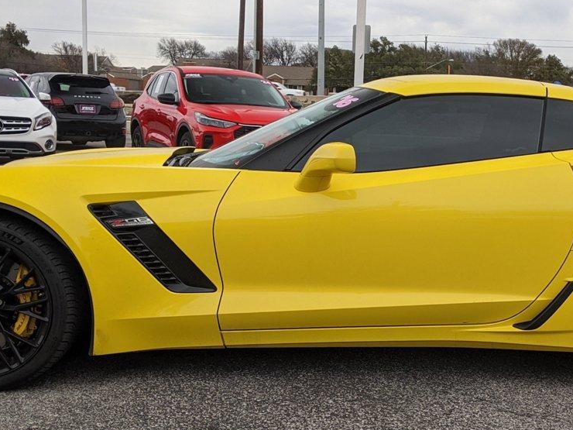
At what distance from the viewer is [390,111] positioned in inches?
151

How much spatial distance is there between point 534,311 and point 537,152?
0.68 m

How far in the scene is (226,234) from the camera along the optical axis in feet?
12.0

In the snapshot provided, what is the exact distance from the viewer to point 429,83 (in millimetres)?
3928

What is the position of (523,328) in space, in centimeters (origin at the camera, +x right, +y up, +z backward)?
(101, -48, -368)

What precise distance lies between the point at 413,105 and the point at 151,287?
1348mm

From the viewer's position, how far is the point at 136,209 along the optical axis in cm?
374

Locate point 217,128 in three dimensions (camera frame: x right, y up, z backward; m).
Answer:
(-0.89, 1.13, -11.86)

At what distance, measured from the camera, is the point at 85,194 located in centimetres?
377

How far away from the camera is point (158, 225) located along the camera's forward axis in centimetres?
370

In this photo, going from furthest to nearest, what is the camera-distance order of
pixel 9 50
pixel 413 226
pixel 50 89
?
pixel 9 50 > pixel 50 89 > pixel 413 226

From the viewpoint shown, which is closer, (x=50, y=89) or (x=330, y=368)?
(x=330, y=368)

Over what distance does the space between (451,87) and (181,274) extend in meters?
1.42

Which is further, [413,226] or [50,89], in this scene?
[50,89]

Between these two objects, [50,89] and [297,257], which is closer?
[297,257]

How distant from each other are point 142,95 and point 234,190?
439 inches

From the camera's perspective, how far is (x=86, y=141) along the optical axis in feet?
57.0

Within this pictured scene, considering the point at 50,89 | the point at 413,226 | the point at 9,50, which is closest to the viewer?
the point at 413,226

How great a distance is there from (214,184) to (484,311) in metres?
1.24

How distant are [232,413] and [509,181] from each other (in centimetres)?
147

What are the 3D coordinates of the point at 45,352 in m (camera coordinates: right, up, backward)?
(-0.97, -0.56, -3.74)

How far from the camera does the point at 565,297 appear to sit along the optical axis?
3.64 m

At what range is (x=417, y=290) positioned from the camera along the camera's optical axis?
3651 millimetres
